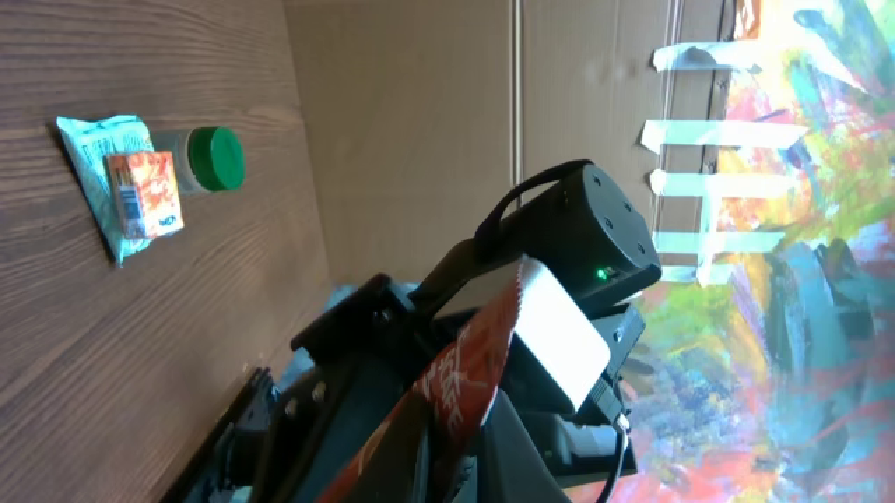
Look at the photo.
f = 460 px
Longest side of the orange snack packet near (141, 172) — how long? roughly 7.4 cm
